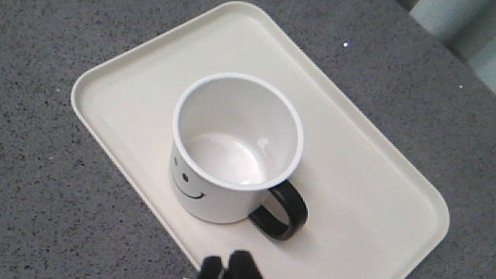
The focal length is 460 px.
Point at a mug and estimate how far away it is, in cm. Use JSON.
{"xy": [236, 154], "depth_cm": 40.3}
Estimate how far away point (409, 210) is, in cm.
41.9
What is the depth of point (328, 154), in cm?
42.9
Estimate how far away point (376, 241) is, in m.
0.400
